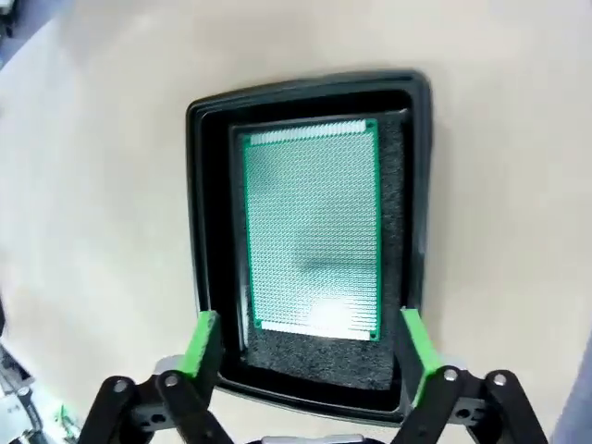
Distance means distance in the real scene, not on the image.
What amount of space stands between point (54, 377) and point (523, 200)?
0.64m

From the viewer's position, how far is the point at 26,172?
35.2 centimetres

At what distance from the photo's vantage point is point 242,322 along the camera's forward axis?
0.22 metres

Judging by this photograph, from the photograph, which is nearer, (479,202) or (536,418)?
(536,418)

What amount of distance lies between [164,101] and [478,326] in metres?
0.27

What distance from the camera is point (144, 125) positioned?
242 millimetres

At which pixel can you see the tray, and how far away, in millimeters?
[205, 231], 199 millimeters

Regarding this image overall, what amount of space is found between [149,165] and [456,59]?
0.23 meters

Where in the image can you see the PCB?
(313, 227)

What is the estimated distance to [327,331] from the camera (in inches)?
7.57

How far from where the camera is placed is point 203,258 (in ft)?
0.66

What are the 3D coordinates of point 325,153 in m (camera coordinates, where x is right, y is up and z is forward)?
(0.015, 0.042, 0.180)

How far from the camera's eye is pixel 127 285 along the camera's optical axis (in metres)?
0.28

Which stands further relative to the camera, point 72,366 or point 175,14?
point 72,366

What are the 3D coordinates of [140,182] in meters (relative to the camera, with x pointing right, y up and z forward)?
(-0.129, 0.038, 0.251)

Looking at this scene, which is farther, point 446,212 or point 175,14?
point 175,14

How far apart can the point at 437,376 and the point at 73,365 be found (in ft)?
1.52

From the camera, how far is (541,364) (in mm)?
152

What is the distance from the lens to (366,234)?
177 mm
